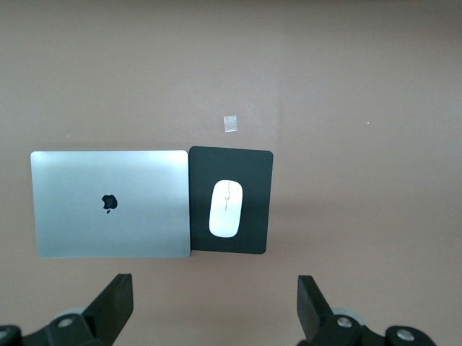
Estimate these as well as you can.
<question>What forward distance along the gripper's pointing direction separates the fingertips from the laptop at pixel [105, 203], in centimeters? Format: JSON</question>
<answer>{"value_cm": 36.9}</answer>
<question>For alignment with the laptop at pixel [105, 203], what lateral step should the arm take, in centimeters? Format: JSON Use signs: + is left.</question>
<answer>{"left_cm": 23.6}</answer>
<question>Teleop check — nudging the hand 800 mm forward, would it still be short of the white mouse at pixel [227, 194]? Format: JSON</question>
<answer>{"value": false}</answer>
